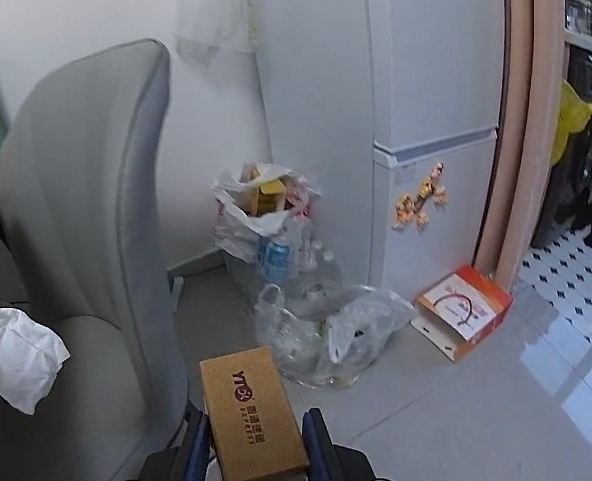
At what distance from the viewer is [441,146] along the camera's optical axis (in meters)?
0.848

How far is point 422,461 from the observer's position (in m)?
0.783

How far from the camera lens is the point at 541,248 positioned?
1436 millimetres

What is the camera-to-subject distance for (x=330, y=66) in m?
0.806

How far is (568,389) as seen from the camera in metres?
0.897

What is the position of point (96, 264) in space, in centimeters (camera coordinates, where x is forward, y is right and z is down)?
(57.6, -33.1, 3.0)

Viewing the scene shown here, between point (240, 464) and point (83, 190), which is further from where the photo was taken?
point (83, 190)

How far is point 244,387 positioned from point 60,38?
107.2 cm

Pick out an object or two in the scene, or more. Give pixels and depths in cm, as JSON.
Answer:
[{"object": "small brown cardboard box", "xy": [253, 424], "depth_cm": 10.3}]

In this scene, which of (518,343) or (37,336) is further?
(518,343)

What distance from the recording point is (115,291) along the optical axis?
379 millimetres

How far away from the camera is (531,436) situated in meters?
0.797

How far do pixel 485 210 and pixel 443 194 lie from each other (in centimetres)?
28.2

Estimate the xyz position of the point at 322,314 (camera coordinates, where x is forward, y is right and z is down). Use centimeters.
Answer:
(98.4, 7.1, 19.2)

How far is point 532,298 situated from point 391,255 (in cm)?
71.7

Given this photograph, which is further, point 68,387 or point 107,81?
point 68,387

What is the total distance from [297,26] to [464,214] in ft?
2.218

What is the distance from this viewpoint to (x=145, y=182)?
0.352m
